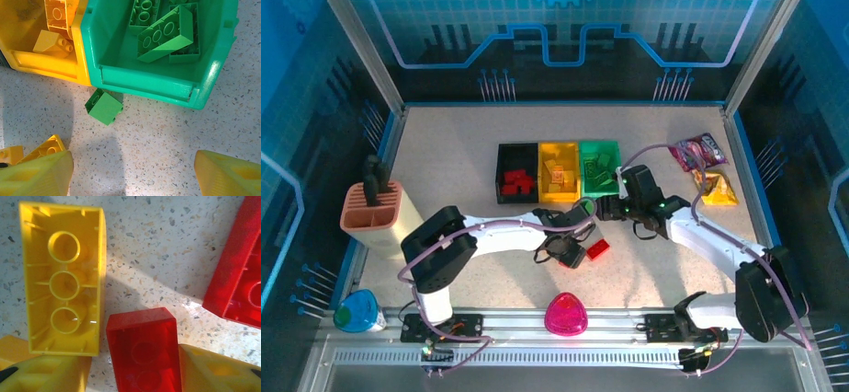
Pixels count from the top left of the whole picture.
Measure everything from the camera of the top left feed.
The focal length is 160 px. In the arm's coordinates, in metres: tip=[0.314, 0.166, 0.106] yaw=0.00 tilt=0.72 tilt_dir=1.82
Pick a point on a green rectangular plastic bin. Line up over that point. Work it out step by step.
Green rectangular plastic bin: at (142, 79)
Spot straight below the gripper: (150, 148)
Offset right in the picture ≈ -0.001 m
Offset up in the picture ≈ 0.067 m
Picture right, in the arm's axes = (cos(yaw), sin(yaw)) = (cos(0.00), sin(0.00)) = (1.000, 0.000)
Picture up, in the arm's axes = (-sin(yaw), cos(yaw)) = (0.000, 1.000)
Move = offset right × picture right + offset up × picture up = -0.001 × (1.000, 0.000) + 0.067 × (0.000, 1.000) = (-0.001, 0.067) m
Goal = tip + move = (0.314, 0.166) + (-0.001, 0.067) = (0.313, 0.233) m
Distance to move = √((-0.001)² + 0.067²) = 0.067 m
Lined up already (within 0.02 m)? 0.067 ≥ 0.02, so no
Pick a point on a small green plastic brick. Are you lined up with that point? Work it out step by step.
Small green plastic brick: at (103, 107)
Spot straight below the gripper: (150, 148)
Offset right in the picture ≈ -0.048 m
Offset up in the picture ≈ 0.046 m
Picture right, in the arm's axes = (cos(yaw), sin(yaw)) = (cos(0.00), sin(0.00)) = (1.000, 0.000)
Picture up, in the arm's axes = (-sin(yaw), cos(yaw)) = (0.000, 1.000)
Move = offset right × picture right + offset up × picture up = -0.048 × (1.000, 0.000) + 0.046 × (0.000, 1.000) = (-0.048, 0.046) m
Goal = tip + move = (0.314, 0.166) + (-0.048, 0.046) = (0.266, 0.212) m
Distance to move = √((-0.048)² + 0.046²) = 0.066 m
Lined up (within 0.02 m)? 0.066 ≥ 0.02, so no
